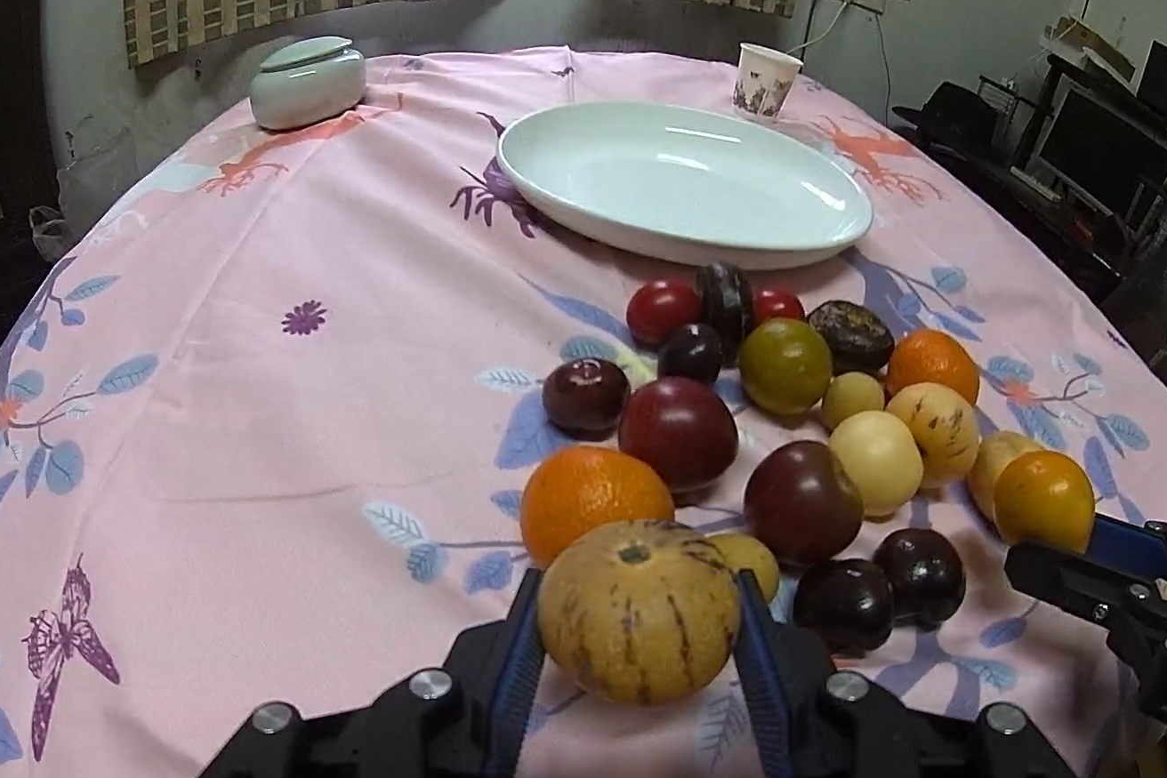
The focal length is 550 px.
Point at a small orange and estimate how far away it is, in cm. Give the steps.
Pixel: (580, 490)
Edges: (519, 521), (653, 470)
Span in pixels = √((653 - 519)² + (521 - 470)²) = 143 px
Physical span ≈ 4.1 cm
Distance = focal length × physical span / span in pixels = 550 × 4.1 / 143 = 15.8 cm
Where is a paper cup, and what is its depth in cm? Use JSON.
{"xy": [768, 72], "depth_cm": 47.1}
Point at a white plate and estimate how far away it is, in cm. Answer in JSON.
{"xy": [679, 185], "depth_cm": 35.4}
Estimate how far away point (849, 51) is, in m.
1.049
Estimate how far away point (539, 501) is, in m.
0.151
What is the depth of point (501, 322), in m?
0.241
